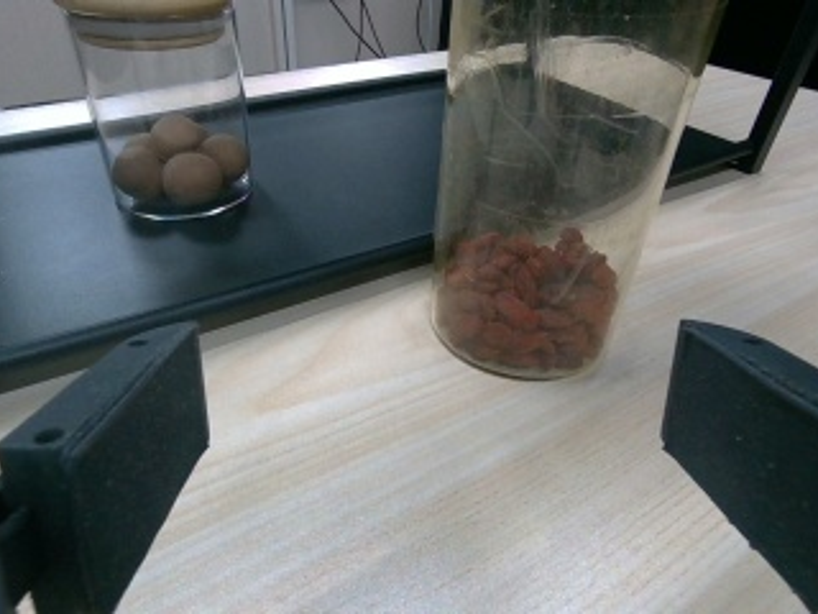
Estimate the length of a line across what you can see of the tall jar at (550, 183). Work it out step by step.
Real size ≈ 6.2 cm
Edges: (439, 174), (661, 192)
Size in the image = √((661 − 439)² + (192 − 174)²) = 223 px
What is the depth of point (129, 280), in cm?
20.7
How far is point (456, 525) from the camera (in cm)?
13.9
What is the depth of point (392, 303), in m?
0.213
